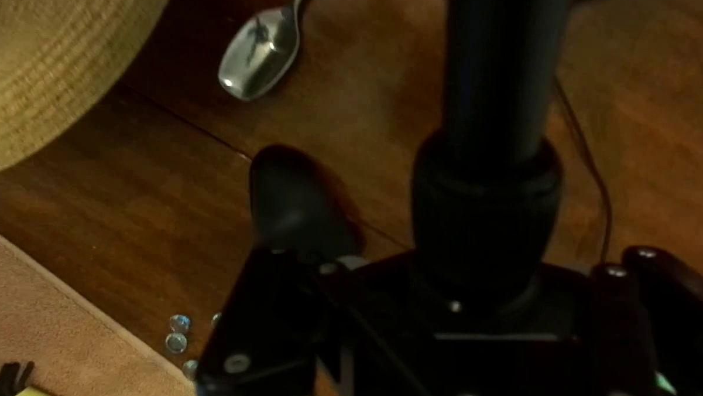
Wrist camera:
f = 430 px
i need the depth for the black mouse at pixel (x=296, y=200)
28 centimeters
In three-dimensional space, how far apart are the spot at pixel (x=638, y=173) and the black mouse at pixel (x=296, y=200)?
22 centimeters
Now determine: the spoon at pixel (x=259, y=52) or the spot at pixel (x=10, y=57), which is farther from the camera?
the spoon at pixel (x=259, y=52)
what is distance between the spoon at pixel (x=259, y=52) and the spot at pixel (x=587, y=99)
21 centimeters
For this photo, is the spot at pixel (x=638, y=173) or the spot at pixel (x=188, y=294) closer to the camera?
the spot at pixel (x=638, y=173)
